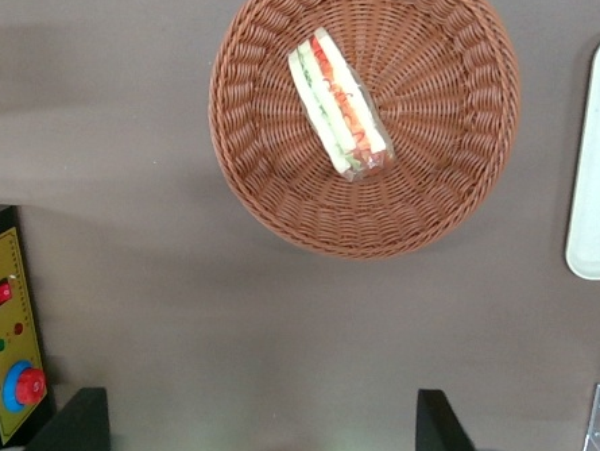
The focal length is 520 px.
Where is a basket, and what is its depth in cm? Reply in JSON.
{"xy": [444, 161], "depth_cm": 54.5}
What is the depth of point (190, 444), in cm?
70.6
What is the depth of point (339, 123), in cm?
44.6
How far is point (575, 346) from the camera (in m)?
0.621
